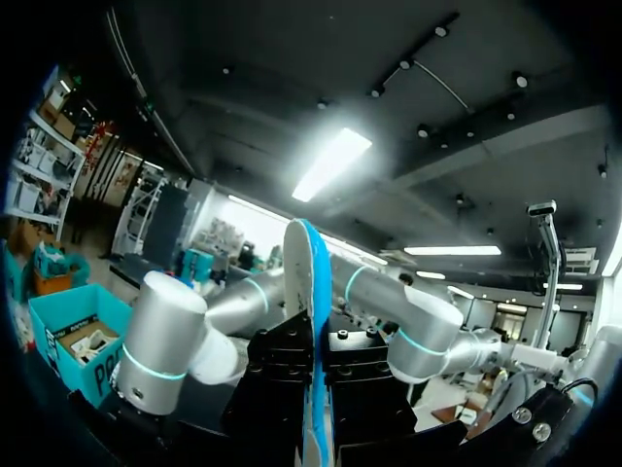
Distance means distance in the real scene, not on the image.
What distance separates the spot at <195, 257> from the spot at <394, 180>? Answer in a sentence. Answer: Between the spot at <195, 257> and the spot at <394, 180>, the distance is 2.70 m.
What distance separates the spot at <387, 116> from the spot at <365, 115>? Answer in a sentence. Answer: Between the spot at <387, 116> and the spot at <365, 115>, the distance is 0.26 m.
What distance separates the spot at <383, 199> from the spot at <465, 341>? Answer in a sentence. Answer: Between the spot at <383, 199> and the spot at <465, 341>, the distance is 3.46 m.
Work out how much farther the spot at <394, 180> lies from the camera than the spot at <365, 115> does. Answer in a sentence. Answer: Taking the spot at <365, 115> as the reference, the spot at <394, 180> is farther away by 0.63 m.
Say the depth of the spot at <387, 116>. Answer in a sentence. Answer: From the lens, the spot at <387, 116> is about 1.97 m away.
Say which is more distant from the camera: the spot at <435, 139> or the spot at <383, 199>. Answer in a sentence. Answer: Comparing the spot at <435, 139> with the spot at <383, 199>, the object at greater depth is the spot at <383, 199>.
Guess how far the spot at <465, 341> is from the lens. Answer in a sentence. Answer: The z-distance from the camera to the spot at <465, 341> is 0.37 m.
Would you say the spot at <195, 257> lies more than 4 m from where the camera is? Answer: No.
